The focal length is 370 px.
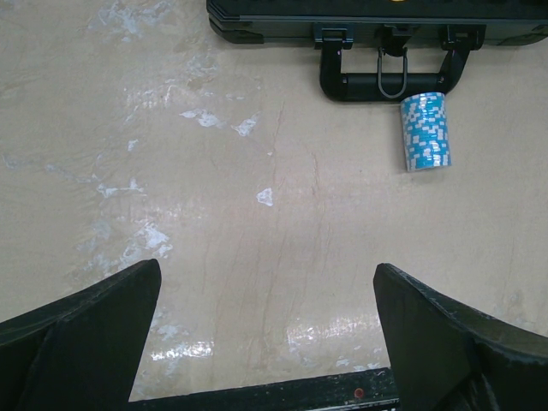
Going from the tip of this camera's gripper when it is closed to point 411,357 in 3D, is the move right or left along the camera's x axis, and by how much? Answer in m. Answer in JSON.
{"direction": "right", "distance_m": 0.042}

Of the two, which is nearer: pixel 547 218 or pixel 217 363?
pixel 217 363

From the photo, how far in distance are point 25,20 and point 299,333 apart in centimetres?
39.1

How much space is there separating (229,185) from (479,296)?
0.921 ft

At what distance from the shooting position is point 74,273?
0.34m

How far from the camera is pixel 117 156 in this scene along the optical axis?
1.146ft

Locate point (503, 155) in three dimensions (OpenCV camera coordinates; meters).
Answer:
(0.241, -0.053, 0.379)

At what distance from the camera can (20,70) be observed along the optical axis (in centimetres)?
34.4

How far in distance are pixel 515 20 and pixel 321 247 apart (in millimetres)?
273

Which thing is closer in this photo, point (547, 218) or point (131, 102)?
point (131, 102)

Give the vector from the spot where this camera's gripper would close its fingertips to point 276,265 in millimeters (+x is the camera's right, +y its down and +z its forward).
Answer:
(5, 33, 211)

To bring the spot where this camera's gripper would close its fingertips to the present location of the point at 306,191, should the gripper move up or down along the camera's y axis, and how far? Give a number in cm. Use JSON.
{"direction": "up", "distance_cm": 3.9}

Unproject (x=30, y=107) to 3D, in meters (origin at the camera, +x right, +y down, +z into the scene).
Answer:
(-0.224, -0.090, 0.344)

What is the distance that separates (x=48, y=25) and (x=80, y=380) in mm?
369

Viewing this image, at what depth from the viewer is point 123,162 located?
0.35 m

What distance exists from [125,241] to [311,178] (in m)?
0.19

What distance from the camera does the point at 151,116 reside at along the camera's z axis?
352 millimetres

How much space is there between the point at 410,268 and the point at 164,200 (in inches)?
9.91

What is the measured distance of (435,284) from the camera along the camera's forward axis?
0.37 meters

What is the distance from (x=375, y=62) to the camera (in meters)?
0.37

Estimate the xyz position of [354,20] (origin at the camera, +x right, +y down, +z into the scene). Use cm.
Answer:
(6.9, -15.8, 31.4)

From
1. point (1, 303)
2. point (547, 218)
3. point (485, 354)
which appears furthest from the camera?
point (547, 218)

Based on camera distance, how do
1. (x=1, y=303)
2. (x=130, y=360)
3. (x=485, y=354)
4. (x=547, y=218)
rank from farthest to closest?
(x=547, y=218), (x=1, y=303), (x=130, y=360), (x=485, y=354)

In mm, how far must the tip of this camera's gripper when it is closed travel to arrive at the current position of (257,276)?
214

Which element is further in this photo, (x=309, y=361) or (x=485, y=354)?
(x=309, y=361)

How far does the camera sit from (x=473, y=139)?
1.236 ft

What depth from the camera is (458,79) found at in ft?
1.15
